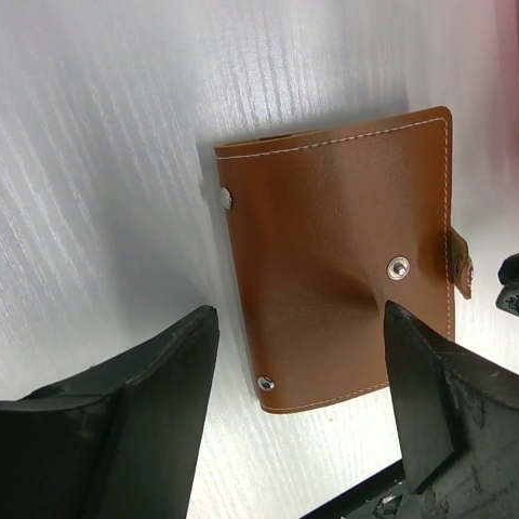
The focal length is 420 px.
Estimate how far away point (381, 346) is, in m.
0.164
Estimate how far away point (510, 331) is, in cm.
23.4
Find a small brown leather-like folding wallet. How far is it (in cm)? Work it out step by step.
Pixel: (338, 211)
Opposite edges: (238, 282), (464, 242)
Span in pixels = sqrt((464 - 238)**2 + (282 - 242)**2) = 230 px
Real span ~ 8.2 cm
Distance from the camera = focal length * real span / span in pixels = 420 * 8.2 / 230 = 15.0 cm
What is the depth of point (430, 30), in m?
0.152
